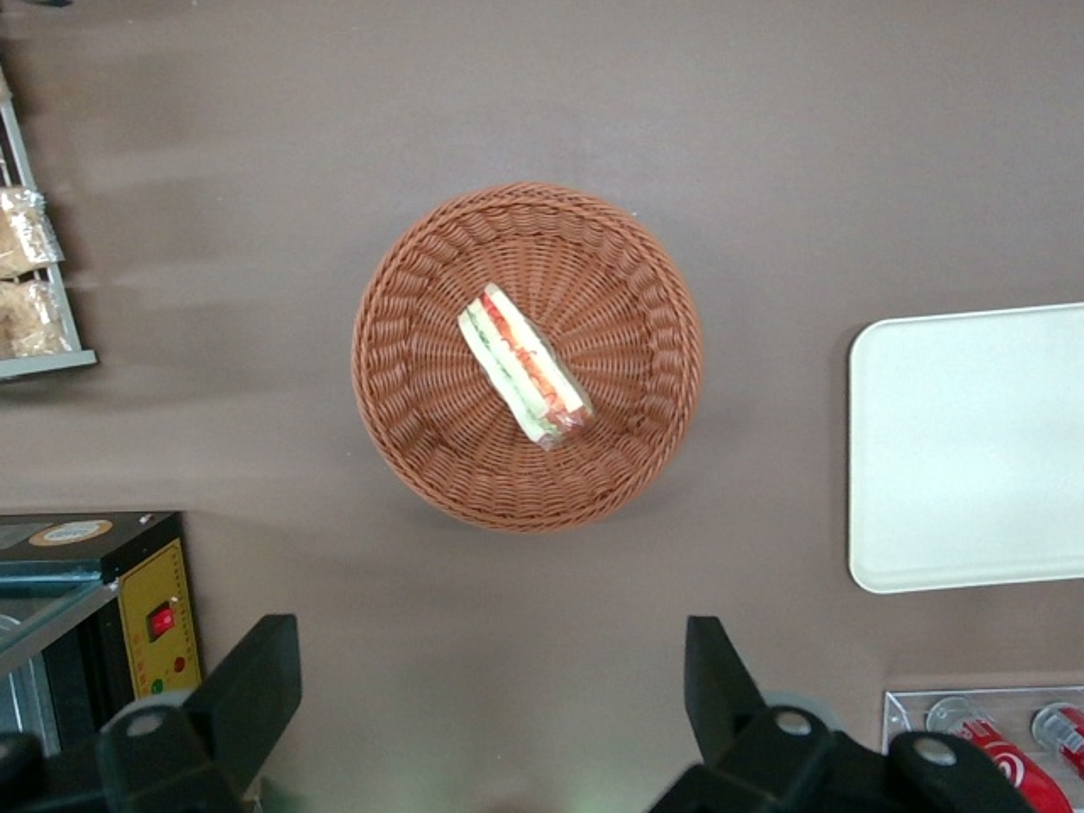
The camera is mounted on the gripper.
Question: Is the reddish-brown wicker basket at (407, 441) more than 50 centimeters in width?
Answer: no

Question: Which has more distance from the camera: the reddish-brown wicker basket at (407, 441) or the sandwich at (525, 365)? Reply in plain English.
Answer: The reddish-brown wicker basket is more distant.

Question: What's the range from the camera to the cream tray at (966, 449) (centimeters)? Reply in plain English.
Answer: Somewhere near 61.3 centimeters.

